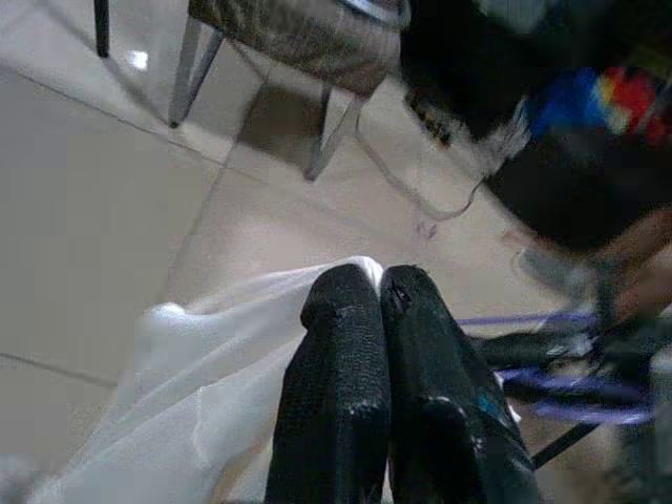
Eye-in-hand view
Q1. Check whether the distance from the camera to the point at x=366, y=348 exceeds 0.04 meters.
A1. yep

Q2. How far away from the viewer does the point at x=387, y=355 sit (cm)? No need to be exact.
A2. ~7 centimeters

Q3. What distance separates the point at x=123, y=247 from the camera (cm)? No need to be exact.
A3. ~87 centimeters

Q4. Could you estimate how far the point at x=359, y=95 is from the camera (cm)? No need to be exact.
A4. ~95 centimeters

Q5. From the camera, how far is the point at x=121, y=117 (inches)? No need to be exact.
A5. ~39 inches

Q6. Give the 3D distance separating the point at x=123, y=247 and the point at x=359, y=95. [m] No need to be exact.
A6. ~0.60 meters

